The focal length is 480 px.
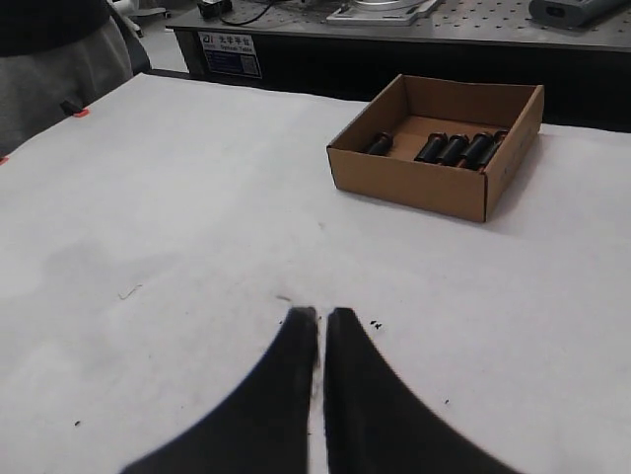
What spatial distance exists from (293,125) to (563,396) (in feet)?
1.345

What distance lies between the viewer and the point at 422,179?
1.321ft

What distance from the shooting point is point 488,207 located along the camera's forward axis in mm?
392

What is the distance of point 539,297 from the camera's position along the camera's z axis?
1.097 ft

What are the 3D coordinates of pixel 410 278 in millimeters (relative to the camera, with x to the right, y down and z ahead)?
(70, 47, 368)

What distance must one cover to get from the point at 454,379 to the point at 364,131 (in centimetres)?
27.6

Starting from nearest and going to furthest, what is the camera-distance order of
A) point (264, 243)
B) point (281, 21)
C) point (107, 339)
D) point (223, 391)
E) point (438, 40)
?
point (223, 391), point (107, 339), point (264, 243), point (438, 40), point (281, 21)

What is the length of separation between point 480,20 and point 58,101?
2.279 ft

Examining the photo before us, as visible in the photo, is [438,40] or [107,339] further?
[438,40]

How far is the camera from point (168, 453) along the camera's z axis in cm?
6.4

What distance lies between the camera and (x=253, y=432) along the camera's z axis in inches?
2.72

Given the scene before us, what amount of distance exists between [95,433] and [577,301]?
33.2 centimetres

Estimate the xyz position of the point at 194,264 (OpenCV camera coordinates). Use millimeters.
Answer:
(-110, 42, 428)

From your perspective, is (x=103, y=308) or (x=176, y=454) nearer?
(x=176, y=454)

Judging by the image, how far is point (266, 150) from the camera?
554 millimetres

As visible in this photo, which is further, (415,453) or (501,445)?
(501,445)

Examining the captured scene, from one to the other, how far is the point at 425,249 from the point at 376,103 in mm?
189

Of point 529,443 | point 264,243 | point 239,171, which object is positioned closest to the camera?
point 529,443

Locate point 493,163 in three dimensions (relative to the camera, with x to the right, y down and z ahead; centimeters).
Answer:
(13.5, -4.2, 37.5)

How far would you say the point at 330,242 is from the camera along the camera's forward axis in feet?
1.364

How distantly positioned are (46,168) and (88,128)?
9.5cm

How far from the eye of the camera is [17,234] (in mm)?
517

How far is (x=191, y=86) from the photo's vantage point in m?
0.739
